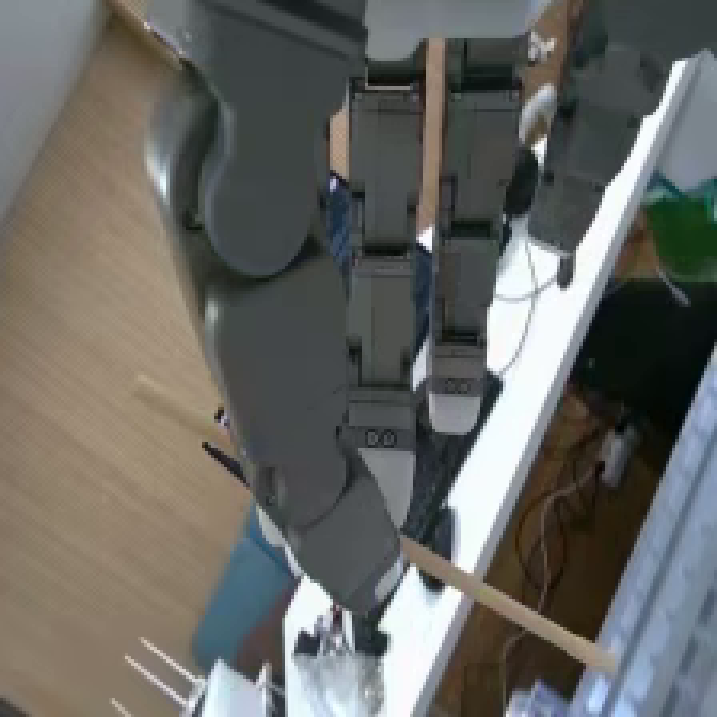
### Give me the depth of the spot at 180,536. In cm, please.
256 cm.

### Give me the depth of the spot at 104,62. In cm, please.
245 cm.

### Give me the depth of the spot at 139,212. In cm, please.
251 cm.

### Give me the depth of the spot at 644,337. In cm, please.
86 cm.

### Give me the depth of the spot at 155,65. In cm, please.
249 cm.

